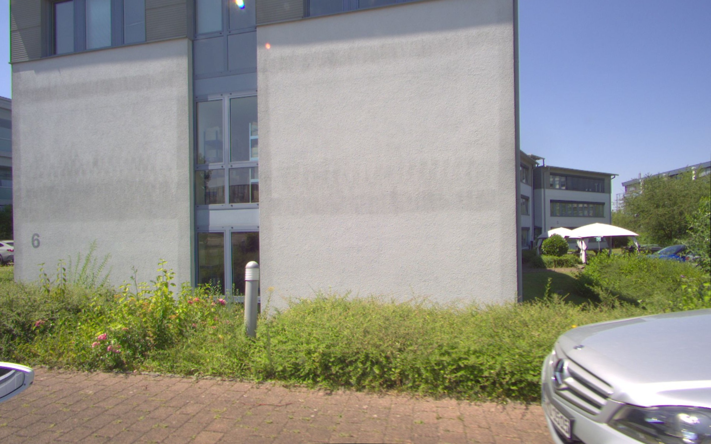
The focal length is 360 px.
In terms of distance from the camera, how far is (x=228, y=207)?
905cm

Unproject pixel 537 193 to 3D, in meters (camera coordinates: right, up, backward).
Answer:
(21.71, 4.09, -43.57)

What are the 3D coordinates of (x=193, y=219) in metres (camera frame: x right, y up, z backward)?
(-4.12, 0.24, -9.23)

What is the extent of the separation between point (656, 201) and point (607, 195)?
11655mm

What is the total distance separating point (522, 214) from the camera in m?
7.75

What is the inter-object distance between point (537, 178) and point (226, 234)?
43.0 m

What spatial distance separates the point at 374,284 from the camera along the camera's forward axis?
8076 millimetres

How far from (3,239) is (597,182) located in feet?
203

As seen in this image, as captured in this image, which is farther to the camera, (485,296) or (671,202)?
(671,202)

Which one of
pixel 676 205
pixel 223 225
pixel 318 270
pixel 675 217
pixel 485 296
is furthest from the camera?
pixel 676 205

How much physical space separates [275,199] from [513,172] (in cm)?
528

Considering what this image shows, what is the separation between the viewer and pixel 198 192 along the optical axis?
947 centimetres

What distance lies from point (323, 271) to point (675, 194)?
45212mm

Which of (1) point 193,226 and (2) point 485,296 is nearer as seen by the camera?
(2) point 485,296

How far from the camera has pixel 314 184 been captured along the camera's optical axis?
8.40m

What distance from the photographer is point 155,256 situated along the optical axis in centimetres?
935

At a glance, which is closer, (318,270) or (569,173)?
(318,270)

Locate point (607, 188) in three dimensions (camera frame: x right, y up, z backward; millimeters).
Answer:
(34525, 5380, -49889)

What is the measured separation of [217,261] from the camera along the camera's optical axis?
9855 mm

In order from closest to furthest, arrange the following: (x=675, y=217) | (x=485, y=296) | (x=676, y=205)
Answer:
1. (x=485, y=296)
2. (x=675, y=217)
3. (x=676, y=205)

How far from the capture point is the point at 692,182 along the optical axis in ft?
129

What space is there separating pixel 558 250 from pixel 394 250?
67.5 ft

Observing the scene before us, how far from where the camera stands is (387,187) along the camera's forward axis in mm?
8020
